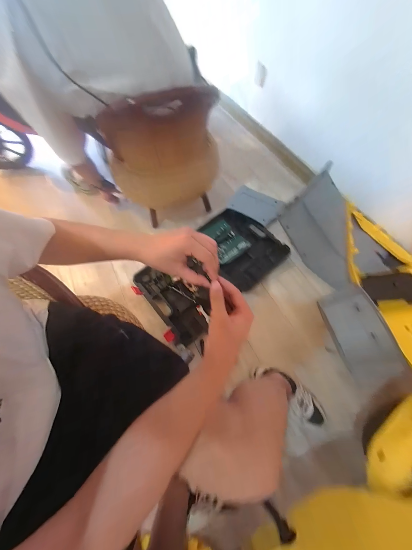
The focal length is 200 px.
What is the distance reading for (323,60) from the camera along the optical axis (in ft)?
3.402

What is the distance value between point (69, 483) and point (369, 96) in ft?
6.271

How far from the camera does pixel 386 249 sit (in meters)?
0.799

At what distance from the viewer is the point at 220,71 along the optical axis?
1.201 m

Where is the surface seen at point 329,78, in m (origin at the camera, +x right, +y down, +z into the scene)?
(0.700, -1.115, 1.110)

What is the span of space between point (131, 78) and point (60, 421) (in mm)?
947

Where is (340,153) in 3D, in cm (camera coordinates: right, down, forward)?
(98.9, -89.6, 143.5)

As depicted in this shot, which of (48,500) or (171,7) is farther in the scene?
(171,7)

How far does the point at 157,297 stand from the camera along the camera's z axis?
86.8cm

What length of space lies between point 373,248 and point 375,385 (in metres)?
0.535

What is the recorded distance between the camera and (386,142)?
4.101ft

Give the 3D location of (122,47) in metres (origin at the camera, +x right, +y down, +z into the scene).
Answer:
(-0.230, -0.630, 0.540)

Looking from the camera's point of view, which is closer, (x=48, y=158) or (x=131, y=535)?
(x=131, y=535)

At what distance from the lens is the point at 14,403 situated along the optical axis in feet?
0.745

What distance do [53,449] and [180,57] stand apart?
3.381ft

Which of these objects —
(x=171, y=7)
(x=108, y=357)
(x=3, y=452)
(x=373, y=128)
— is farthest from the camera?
(x=373, y=128)

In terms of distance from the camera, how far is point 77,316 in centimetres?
39.7

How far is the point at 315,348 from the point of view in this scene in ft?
2.666

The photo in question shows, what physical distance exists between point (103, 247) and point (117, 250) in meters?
0.028

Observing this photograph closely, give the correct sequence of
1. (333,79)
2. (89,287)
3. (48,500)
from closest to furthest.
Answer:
(48,500) → (89,287) → (333,79)

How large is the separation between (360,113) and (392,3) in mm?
473

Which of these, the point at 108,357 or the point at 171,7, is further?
the point at 171,7

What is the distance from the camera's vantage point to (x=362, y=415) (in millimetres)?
681
